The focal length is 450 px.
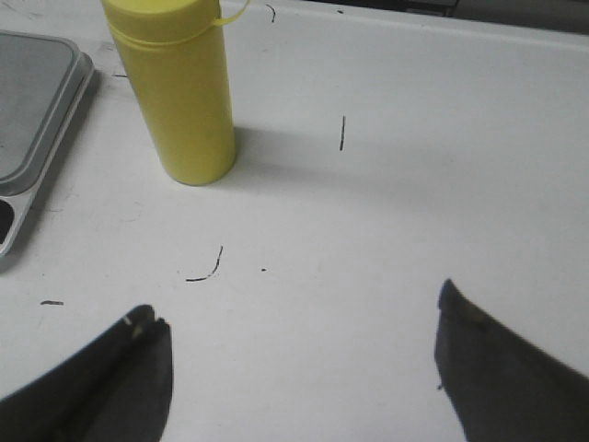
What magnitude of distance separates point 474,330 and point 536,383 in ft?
0.063

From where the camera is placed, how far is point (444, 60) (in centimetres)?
44.6

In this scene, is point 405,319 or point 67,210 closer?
point 405,319

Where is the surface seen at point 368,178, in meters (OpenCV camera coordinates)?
(0.064, -0.027, 0.379)

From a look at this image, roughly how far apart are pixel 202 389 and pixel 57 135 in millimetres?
223

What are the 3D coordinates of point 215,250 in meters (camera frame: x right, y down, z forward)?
(-0.057, 0.030, 0.342)

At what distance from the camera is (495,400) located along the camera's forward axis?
0.085 m

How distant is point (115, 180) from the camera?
1.198 ft

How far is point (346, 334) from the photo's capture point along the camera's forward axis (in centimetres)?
31.5

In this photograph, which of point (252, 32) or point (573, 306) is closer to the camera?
point (573, 306)

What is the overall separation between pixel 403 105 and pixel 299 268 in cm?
18.8

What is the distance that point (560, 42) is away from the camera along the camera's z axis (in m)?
0.464

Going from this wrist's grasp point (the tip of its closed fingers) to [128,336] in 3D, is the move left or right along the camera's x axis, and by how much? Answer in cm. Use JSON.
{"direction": "left", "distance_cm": 3.6}

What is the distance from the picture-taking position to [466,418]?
0.323ft

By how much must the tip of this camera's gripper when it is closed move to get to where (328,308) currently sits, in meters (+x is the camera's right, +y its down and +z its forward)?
(0.023, 0.038, 0.207)

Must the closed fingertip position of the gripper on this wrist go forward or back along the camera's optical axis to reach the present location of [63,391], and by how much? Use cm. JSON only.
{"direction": "back", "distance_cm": 4.2}

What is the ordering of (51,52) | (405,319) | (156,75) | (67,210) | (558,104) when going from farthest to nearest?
1. (558,104)
2. (51,52)
3. (67,210)
4. (405,319)
5. (156,75)

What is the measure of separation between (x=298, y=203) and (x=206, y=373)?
0.144m

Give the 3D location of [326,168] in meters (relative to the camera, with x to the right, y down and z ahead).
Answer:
(0.029, -0.035, 0.381)

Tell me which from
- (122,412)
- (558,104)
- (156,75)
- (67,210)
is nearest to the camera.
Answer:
(122,412)

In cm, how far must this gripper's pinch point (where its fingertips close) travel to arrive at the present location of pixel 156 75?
19.7

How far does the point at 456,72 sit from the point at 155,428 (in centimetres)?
42.6

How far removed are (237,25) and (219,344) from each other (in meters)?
0.313

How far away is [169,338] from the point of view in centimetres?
11.8

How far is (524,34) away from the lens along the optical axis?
1.532ft

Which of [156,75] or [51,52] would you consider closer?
[156,75]

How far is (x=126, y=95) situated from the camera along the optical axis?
40.7 cm
